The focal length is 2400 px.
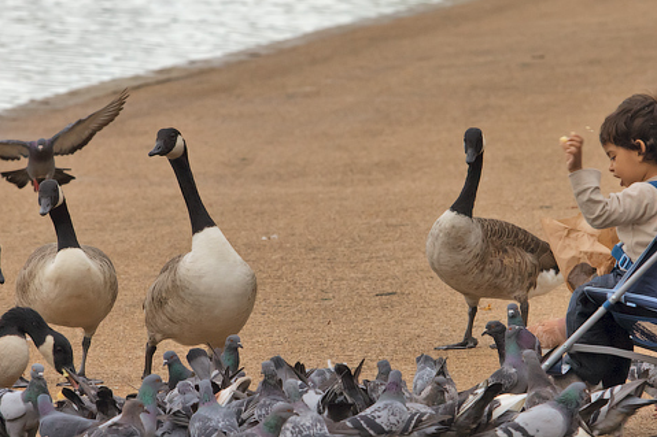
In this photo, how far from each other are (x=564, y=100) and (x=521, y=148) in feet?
13.4

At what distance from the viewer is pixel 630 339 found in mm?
12878

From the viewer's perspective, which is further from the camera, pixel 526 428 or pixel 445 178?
pixel 445 178

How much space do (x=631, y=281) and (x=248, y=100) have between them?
2393cm

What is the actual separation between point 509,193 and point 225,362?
10.6m

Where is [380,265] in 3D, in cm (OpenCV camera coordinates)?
(44, 39, 2025)

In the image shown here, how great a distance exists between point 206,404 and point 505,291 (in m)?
4.84

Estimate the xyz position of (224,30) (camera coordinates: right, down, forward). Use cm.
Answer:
(-213, -384, 4899)

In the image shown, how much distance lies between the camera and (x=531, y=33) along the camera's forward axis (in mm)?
41936

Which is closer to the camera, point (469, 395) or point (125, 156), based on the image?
point (469, 395)

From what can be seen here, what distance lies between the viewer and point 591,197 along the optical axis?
37.9 feet

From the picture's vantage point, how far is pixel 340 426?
11280 mm

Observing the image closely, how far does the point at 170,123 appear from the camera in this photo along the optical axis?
1288 inches

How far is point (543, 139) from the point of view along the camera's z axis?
1107 inches

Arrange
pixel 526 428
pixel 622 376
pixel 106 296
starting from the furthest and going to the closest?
pixel 106 296 → pixel 622 376 → pixel 526 428

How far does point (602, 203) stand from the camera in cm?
1170

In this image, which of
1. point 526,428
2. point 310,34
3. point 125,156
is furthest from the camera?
point 310,34

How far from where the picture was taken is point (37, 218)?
24.4 metres

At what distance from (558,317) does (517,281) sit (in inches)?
25.9

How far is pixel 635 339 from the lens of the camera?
12730mm

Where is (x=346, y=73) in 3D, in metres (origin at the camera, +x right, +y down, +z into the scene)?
(0.29, -2.33, 38.44)

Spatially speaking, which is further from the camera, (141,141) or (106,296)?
(141,141)

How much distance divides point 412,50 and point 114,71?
5159mm
